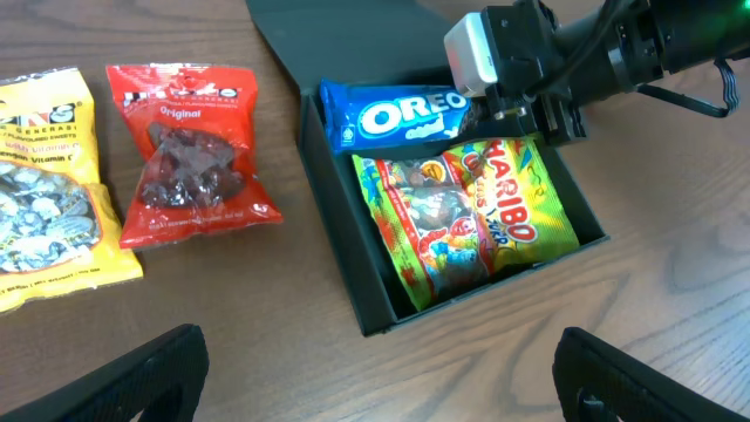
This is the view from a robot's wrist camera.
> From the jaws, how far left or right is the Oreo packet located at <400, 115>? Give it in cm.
Looks like 1.9 centimetres right.
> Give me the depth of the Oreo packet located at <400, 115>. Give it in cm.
That's 31.8 centimetres.
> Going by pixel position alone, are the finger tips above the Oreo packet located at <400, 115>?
No.
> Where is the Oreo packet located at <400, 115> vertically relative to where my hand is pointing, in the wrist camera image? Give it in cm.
Moving 0.4 centimetres up aligns it.
